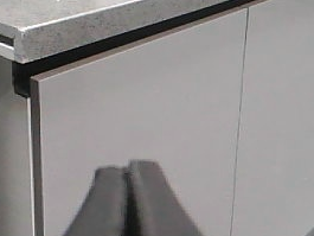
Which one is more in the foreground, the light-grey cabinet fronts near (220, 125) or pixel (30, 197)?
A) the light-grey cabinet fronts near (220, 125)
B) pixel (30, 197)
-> B
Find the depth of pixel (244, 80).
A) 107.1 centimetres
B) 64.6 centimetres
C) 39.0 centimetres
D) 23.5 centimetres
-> A
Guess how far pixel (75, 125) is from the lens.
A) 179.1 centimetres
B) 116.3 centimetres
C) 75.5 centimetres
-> C
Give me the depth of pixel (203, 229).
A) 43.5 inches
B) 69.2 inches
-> A
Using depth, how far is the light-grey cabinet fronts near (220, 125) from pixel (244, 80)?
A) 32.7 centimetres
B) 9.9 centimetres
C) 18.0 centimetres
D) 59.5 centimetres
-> B
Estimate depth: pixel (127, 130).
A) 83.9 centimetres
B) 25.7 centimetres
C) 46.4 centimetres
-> A
